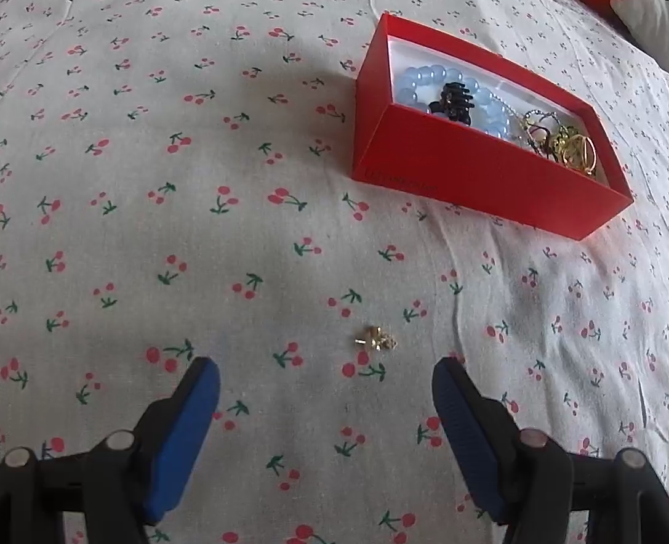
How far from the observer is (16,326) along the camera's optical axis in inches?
4.82

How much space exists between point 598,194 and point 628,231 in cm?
11.1

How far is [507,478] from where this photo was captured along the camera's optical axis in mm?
65

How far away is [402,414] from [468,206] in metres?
0.126

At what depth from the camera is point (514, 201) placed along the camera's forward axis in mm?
202

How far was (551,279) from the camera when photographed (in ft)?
0.661

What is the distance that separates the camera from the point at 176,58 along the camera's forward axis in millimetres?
207

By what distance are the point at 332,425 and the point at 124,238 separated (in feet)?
0.392

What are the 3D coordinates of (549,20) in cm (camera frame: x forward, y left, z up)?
(36.8, -29.7, 34.1)

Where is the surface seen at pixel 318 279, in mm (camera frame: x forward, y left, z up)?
(163, 7, -3)

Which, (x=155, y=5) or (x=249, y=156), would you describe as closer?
(x=249, y=156)

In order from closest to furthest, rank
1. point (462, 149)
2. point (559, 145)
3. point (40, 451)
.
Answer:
point (40, 451), point (462, 149), point (559, 145)

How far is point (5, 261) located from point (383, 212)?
0.195 m

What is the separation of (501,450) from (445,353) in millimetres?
96

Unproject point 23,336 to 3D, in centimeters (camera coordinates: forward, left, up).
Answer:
(12.2, 13.5, -2.9)

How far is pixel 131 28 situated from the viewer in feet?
0.695

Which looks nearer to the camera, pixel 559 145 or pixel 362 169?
pixel 362 169

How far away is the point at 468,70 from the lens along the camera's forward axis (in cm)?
20.9

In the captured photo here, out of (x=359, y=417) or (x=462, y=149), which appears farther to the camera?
(x=462, y=149)

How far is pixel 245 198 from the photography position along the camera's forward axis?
17.0 cm

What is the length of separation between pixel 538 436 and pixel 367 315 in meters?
0.098

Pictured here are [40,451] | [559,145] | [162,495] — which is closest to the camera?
[162,495]

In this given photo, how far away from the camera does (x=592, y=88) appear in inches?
14.21
